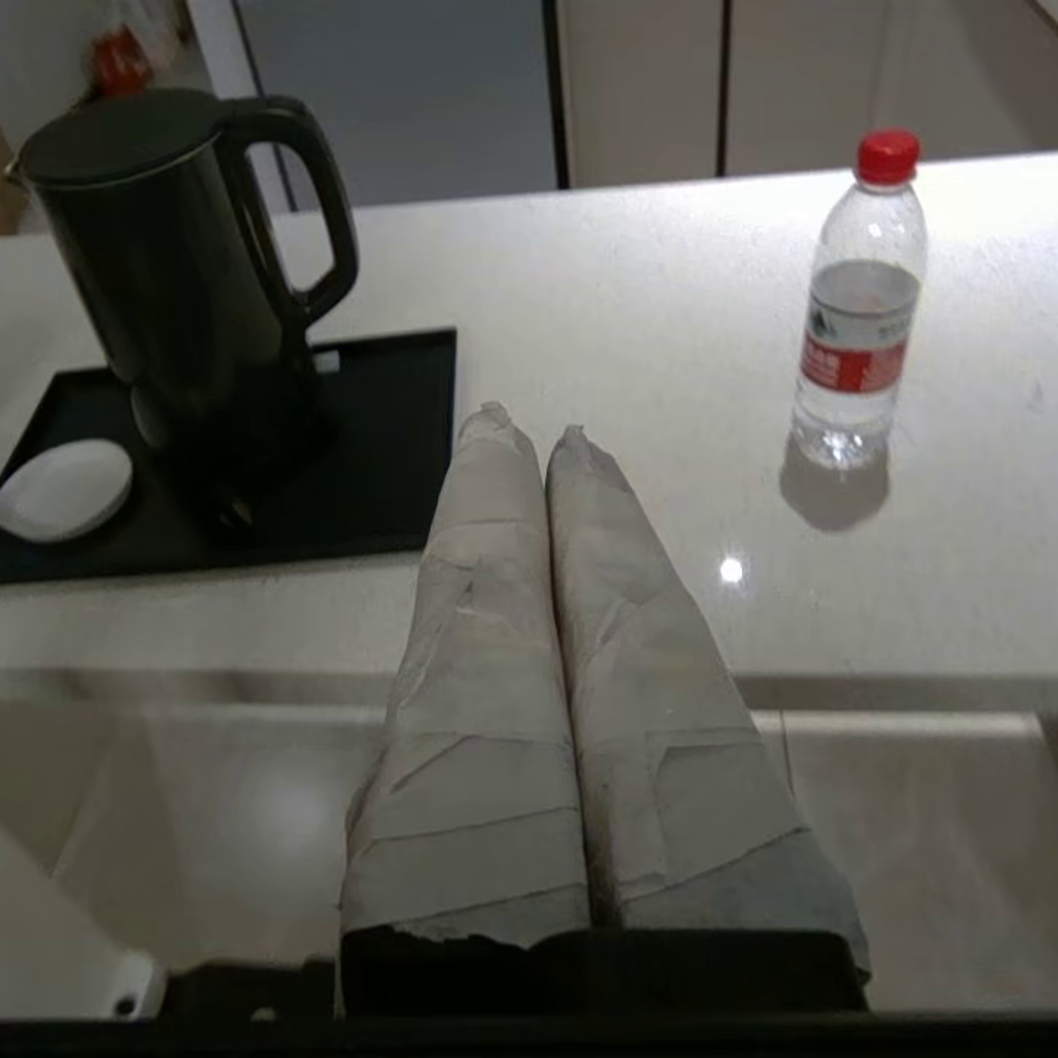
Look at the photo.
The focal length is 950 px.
To put the kettle at (x=132, y=171) on the opposite side of the bottle at (x=870, y=254) in the camera's view, should it be moved left or right? -> right
The arm nudges the bottle at (x=870, y=254) directly toward the kettle at (x=132, y=171). In which image direction does the bottle at (x=870, y=254) move, left or right? -> left
